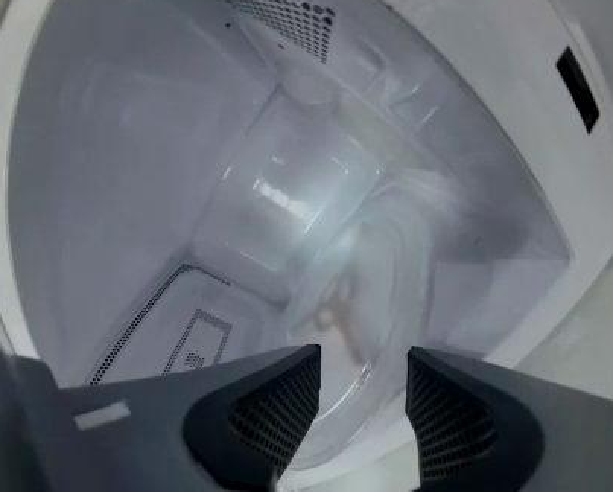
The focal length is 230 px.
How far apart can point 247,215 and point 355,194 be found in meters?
0.163

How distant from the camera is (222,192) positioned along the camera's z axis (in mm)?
338

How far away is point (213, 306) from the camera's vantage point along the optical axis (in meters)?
0.326

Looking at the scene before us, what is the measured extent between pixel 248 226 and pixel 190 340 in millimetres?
176

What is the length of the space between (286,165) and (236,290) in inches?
8.11

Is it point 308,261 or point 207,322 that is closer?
point 207,322

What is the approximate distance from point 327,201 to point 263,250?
5.00 inches

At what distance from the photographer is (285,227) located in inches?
14.03

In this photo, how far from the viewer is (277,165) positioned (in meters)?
0.321

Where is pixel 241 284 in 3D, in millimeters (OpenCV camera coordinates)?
(-106, 60, 376)

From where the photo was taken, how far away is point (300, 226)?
0.353 meters

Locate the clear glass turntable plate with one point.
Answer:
(364, 268)

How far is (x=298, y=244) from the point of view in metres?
0.363

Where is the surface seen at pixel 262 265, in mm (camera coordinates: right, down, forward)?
(-71, 32, 378)

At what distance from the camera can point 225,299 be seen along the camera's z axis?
1.137ft

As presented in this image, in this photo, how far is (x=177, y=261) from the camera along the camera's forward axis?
0.332 meters
